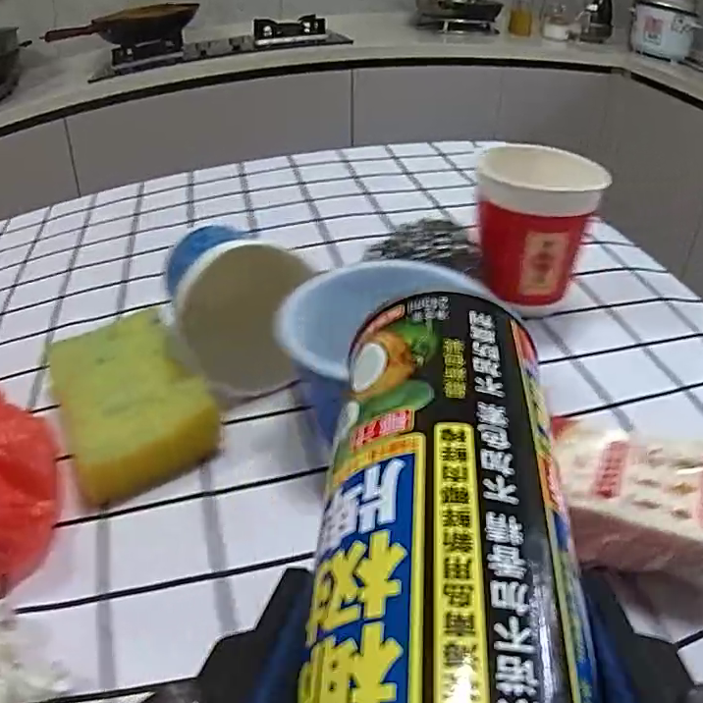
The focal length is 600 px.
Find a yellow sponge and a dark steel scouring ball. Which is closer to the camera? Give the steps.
Yellow sponge: pixel (139, 419), depth ≈ 22.1 cm
Dark steel scouring ball: pixel (439, 242), depth ≈ 28.3 cm
Depths: 22.1 < 28.3
Answer: yellow sponge
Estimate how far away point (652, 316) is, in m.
0.340
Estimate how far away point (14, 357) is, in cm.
28.0
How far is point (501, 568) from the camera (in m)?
0.092
